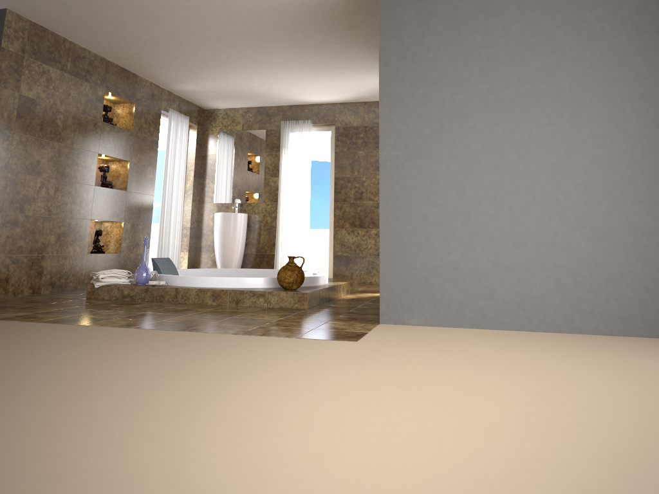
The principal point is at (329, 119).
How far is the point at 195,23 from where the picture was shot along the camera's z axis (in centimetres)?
522

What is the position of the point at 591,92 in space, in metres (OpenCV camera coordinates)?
(1.68, -0.17, 3.56)

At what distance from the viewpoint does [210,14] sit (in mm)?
5012

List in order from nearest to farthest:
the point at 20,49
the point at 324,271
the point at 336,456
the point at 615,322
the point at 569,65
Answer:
the point at 336,456 → the point at 615,322 → the point at 569,65 → the point at 20,49 → the point at 324,271

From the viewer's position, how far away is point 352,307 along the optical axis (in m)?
4.47

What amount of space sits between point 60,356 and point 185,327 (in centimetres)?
97

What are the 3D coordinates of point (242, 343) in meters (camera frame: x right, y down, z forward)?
(-0.44, 1.13, 2.80)

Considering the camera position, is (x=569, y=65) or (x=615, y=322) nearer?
(x=615, y=322)

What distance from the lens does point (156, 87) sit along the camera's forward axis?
7.26 m

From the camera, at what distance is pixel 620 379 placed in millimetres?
2144

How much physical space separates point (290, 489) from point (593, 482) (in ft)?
2.12

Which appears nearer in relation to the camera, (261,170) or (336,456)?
(336,456)

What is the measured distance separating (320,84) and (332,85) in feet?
0.52

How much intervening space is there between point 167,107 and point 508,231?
527cm

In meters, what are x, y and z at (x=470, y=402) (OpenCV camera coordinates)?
(0.45, 0.91, 1.79)

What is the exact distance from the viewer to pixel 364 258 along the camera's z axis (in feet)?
24.5

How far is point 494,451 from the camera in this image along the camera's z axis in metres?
1.37

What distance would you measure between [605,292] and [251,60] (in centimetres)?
422

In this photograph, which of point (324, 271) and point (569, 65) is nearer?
point (569, 65)

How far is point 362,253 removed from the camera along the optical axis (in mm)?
7478

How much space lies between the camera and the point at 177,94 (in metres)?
7.75

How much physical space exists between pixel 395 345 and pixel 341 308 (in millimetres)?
1666

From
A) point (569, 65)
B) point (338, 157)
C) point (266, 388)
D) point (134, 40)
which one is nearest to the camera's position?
point (266, 388)
